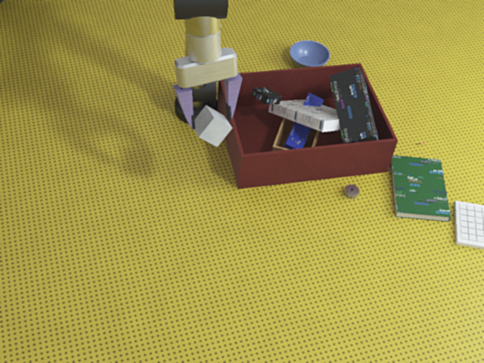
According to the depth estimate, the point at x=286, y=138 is 6.0 ft from the camera.
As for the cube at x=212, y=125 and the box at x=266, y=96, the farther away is the box.
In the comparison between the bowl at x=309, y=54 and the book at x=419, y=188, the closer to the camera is the book.
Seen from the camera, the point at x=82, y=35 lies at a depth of 6.8 ft.
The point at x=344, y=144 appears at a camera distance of 5.5 ft.
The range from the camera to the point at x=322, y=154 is 5.5 ft.
